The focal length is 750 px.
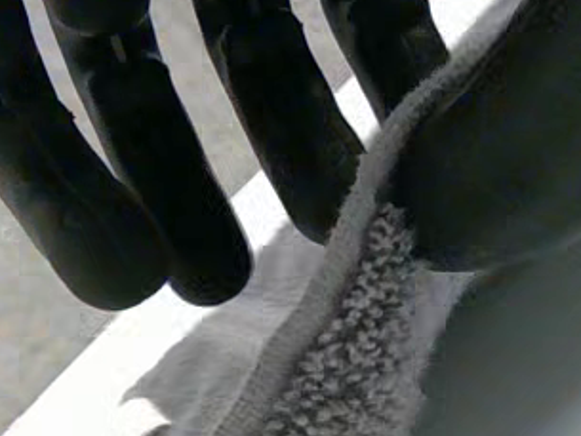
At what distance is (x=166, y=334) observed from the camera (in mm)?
564

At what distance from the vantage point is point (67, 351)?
627mm

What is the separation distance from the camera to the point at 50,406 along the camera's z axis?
59.4 cm

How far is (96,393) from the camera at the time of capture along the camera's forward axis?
1.846 feet

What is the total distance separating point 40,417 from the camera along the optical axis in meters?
0.59

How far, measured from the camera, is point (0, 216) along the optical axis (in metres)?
0.61
